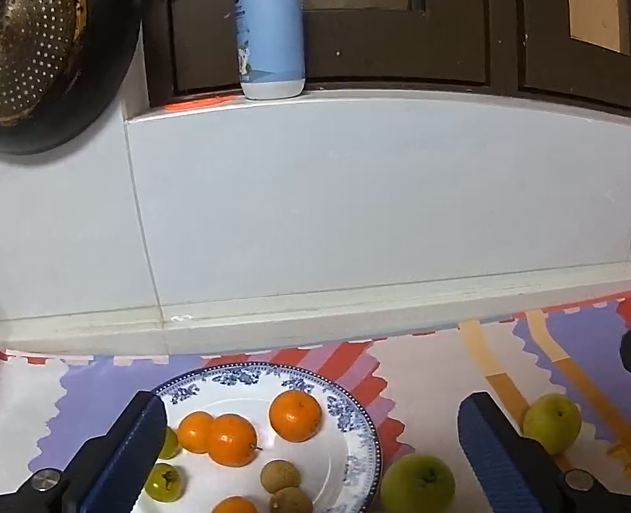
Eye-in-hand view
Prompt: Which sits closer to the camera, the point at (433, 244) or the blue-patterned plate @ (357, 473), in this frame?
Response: The blue-patterned plate @ (357, 473) is closer to the camera.

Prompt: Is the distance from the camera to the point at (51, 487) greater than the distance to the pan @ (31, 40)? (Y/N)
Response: N

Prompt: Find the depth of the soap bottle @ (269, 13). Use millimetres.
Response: Close to 302mm.

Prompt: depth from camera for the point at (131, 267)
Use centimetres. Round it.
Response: 37cm or so.

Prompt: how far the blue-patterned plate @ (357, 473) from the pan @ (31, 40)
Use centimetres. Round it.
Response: Just about 42cm.

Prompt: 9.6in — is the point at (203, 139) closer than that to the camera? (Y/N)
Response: N

